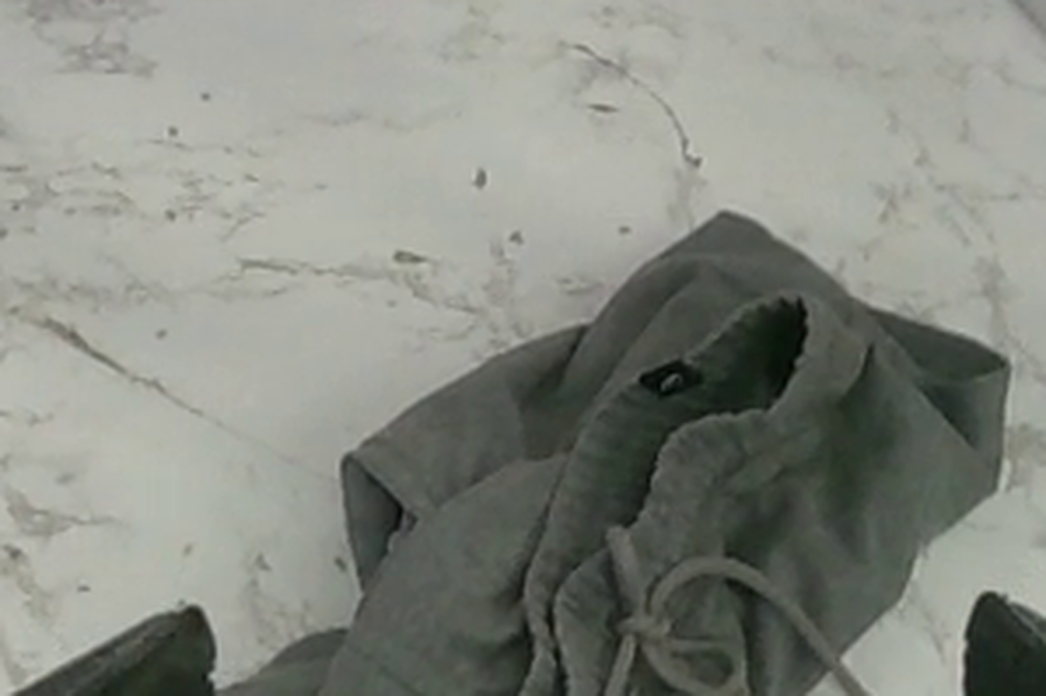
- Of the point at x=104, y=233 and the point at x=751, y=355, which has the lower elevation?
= point at x=104, y=233
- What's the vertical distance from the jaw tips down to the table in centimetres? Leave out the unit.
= 31.0
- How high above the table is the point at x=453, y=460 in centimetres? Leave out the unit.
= 6.1
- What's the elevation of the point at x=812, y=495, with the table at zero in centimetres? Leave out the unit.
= 3.0
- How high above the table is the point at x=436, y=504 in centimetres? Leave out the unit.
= 6.9
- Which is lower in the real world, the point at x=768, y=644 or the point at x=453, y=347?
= point at x=453, y=347
